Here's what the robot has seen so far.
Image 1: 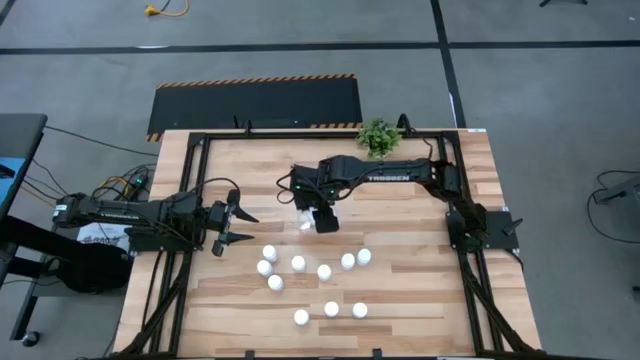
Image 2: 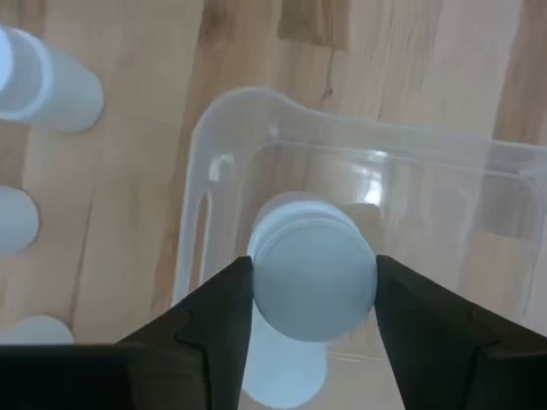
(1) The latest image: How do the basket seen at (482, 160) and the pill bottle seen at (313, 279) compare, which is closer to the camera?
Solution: pill bottle
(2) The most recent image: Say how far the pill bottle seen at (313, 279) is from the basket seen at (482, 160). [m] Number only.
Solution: 0.160
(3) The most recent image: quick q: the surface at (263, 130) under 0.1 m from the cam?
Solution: No.
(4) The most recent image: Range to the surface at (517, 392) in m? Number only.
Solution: 0.049
